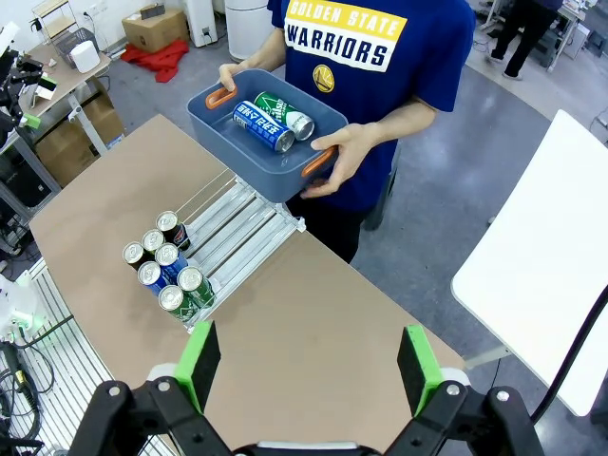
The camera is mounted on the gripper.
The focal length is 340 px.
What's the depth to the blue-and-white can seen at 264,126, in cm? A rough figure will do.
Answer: Approximately 62 centimetres
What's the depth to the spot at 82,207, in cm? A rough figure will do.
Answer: Approximately 89 centimetres
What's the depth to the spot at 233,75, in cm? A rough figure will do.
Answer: Approximately 66 centimetres
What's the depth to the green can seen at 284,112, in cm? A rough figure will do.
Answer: Approximately 65 centimetres
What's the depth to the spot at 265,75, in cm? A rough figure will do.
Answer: Approximately 67 centimetres
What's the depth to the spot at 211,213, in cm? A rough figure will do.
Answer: Approximately 87 centimetres
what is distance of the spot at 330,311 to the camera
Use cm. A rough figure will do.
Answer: Approximately 76 centimetres
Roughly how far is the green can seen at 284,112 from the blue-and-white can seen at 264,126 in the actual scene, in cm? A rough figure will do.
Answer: Approximately 6 centimetres
